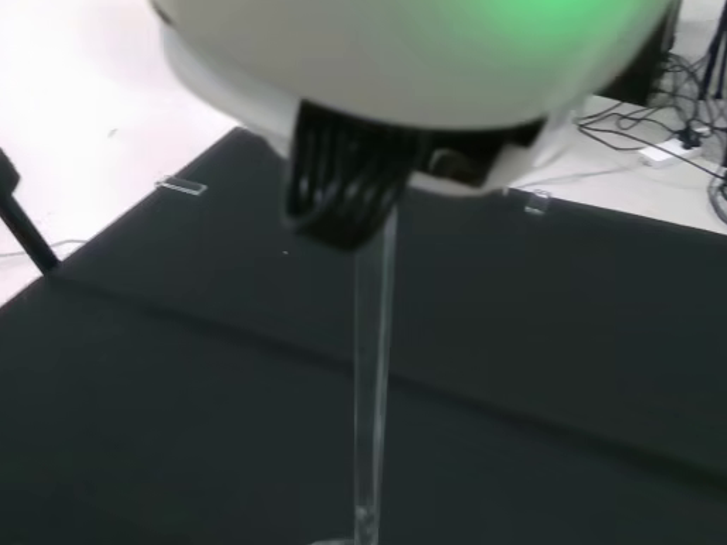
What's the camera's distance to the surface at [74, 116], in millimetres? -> 2744 mm.
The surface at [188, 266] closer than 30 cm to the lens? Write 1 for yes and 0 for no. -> 0
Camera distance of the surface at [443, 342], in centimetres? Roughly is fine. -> 66 cm.
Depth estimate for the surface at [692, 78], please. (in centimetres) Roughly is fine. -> 299 cm.
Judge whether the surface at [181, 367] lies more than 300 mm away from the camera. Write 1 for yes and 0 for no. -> 1
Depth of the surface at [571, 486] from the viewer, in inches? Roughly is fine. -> 21 in.
